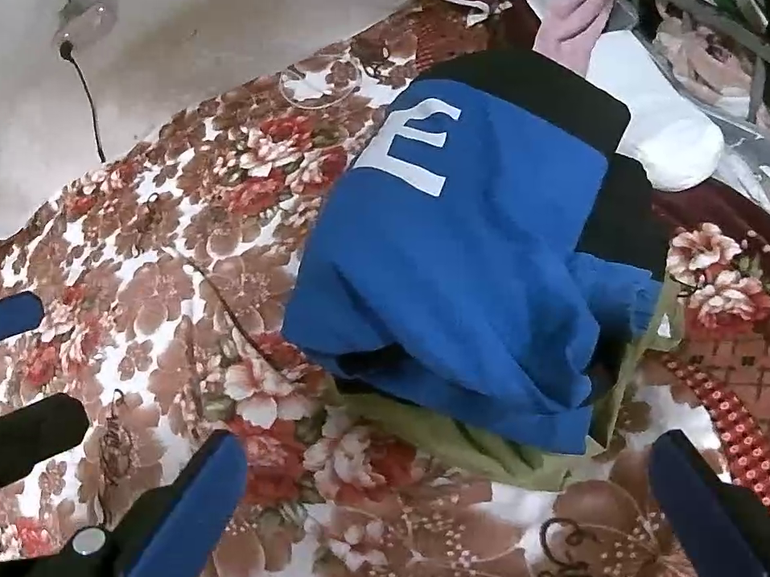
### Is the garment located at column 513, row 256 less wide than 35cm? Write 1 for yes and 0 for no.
1

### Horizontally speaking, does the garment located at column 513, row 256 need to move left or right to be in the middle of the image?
left

